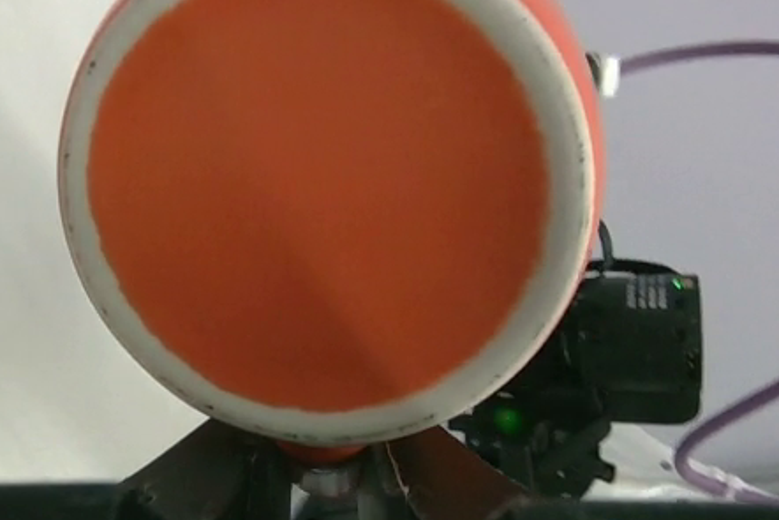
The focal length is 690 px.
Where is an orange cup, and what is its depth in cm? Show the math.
Position in the image: (332, 145)
Edges: (60, 167), (601, 167)
Apparent size = 601 - 60 = 541 px
Physical size ≈ 6.0 cm
Depth = focal length · physical size / apparent size = 690 · 6.0 / 541 = 7.7 cm
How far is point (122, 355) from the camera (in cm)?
42.6
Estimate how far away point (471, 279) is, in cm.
7.5
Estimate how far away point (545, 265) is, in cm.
7.4
